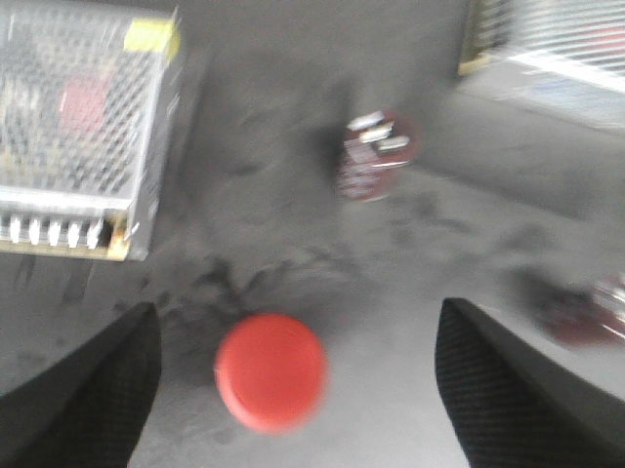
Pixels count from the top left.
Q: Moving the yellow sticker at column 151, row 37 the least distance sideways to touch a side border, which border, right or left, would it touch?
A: left
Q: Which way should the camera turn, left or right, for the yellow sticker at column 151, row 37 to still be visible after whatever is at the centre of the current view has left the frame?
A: left
